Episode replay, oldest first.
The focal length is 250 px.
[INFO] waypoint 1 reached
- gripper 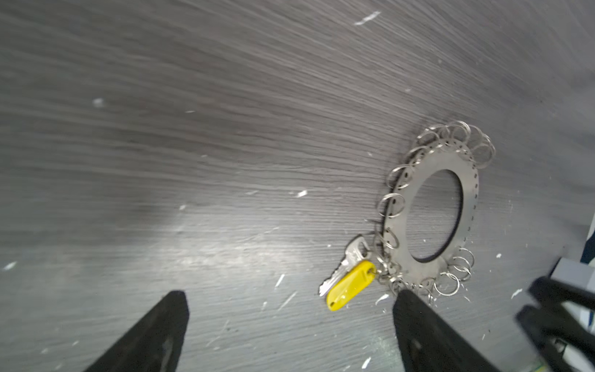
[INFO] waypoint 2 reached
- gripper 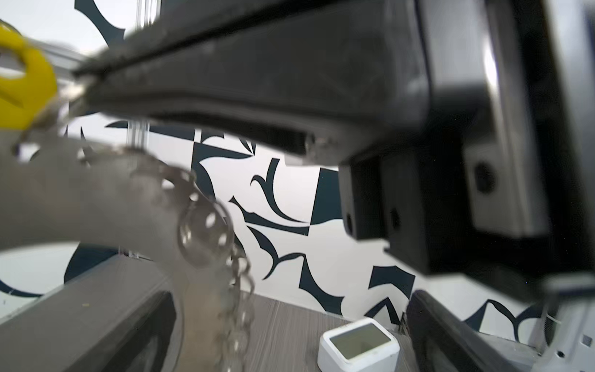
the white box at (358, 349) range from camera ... 43 cm.
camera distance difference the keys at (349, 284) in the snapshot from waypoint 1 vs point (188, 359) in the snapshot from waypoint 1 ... 5 cm.
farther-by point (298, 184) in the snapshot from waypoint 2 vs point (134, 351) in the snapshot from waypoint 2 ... 52 cm.
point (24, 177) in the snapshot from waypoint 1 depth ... 9 cm.
